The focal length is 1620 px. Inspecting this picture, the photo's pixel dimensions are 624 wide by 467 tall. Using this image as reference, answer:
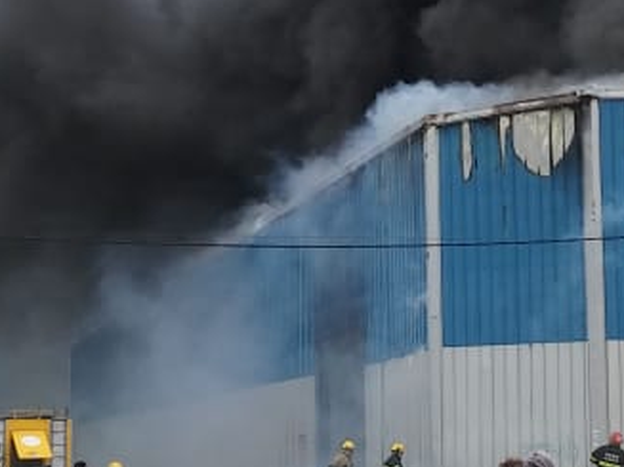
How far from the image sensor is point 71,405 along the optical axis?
59.4 meters

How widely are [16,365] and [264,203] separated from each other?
67.9ft

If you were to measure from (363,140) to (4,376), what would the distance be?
27.1 metres

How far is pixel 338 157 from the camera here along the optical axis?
39905 millimetres

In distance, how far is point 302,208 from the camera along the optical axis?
1670 inches

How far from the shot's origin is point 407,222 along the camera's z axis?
110ft

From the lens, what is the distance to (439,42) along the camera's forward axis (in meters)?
38.1

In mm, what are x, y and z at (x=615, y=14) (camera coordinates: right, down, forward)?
(6712, -4873, 35308)

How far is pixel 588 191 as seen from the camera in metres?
30.9

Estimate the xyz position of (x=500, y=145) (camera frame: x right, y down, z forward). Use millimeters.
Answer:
(3746, -1743, 31931)

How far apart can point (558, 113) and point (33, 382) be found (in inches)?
1339

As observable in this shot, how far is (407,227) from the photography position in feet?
110

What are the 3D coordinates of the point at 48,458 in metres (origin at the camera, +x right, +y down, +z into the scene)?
(-5.14, 4.43, 33.01)

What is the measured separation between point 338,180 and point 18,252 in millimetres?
9970

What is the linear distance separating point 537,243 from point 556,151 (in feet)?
6.03

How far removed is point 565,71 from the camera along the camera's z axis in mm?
37393

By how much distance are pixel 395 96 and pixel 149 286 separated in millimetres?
14086

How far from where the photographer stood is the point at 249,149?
39951mm
